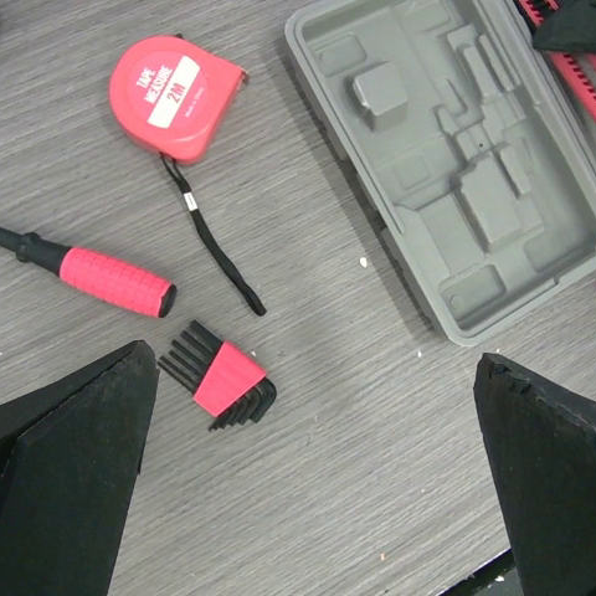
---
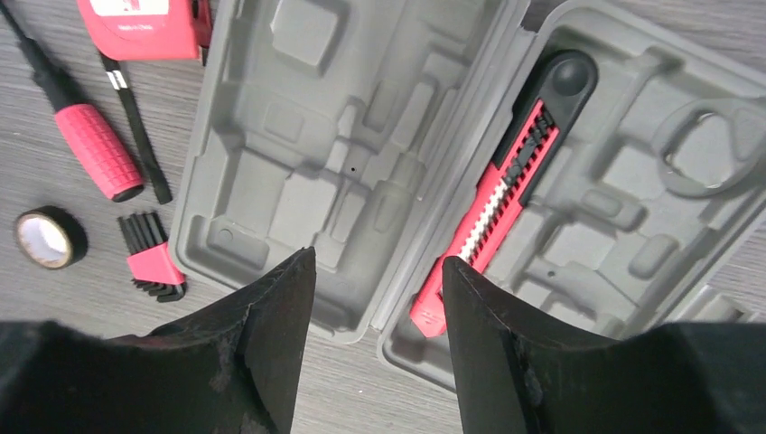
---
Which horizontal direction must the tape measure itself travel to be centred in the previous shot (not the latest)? Right.
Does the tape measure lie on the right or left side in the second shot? Left.
